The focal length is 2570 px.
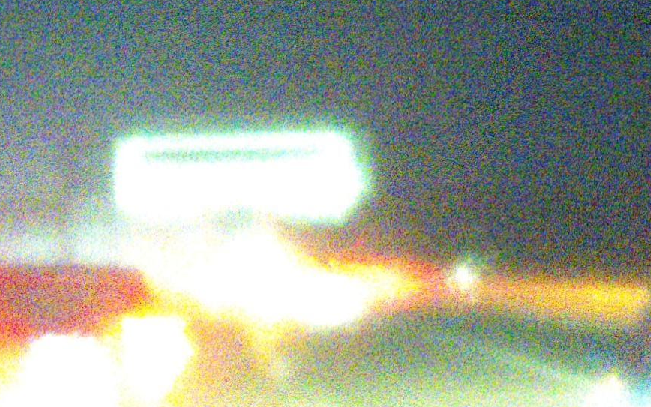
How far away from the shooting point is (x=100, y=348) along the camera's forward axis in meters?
14.2

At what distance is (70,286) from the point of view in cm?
1447

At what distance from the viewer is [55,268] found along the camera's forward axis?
14.4 m

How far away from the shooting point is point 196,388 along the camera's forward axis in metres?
14.3

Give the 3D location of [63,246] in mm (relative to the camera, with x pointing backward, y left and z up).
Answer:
(-14290, 1462, -238)

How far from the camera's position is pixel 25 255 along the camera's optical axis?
1427 centimetres

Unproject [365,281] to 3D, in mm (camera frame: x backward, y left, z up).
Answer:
(-69195, -1082, -2080)

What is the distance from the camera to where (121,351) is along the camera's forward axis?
557 inches

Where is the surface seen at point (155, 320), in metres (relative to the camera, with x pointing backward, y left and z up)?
(-14.28, 0.94, -0.65)

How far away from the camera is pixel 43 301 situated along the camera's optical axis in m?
14.3

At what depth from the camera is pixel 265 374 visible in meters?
14.2

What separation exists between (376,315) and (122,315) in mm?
54721

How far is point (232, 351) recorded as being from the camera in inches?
561
